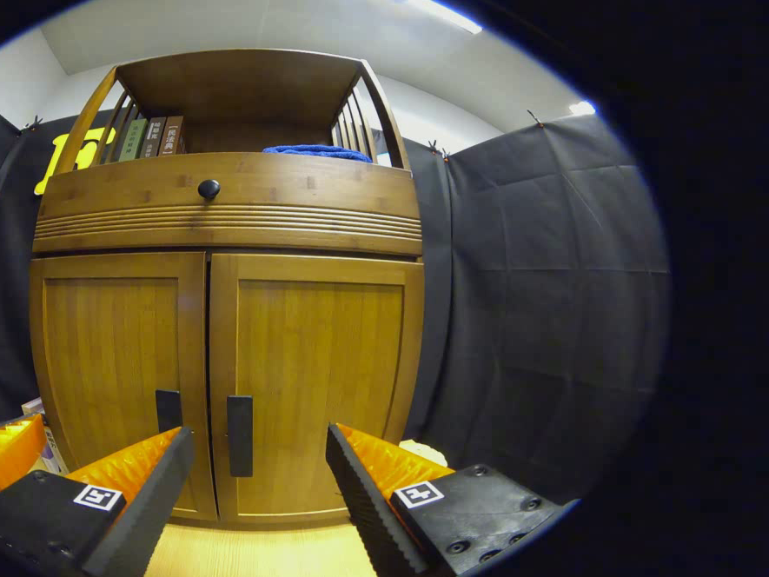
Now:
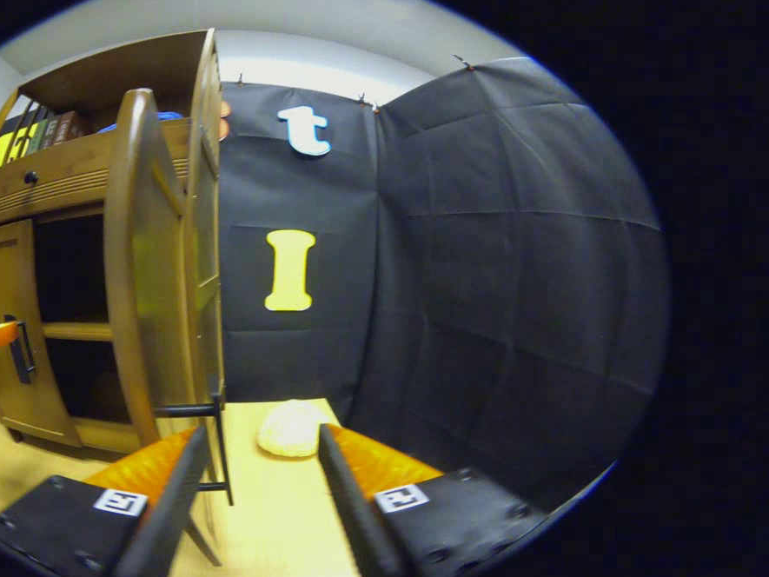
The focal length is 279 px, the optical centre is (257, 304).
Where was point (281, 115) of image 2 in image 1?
hidden
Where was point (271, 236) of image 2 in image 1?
hidden
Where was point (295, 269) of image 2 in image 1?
hidden
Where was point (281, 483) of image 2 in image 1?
hidden
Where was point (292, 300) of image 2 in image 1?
hidden
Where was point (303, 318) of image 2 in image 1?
hidden
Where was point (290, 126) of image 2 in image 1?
hidden
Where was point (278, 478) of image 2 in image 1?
hidden
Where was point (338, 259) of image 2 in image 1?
hidden
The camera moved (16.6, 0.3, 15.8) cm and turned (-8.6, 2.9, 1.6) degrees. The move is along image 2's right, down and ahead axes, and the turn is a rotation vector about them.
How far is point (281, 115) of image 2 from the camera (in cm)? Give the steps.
Same point in image 1: hidden, so can't triangulate
Estimated depth ≈ 84.3 cm
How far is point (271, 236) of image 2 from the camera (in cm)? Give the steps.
Same point in image 1: hidden, so can't triangulate
Estimated depth ≈ 93.6 cm
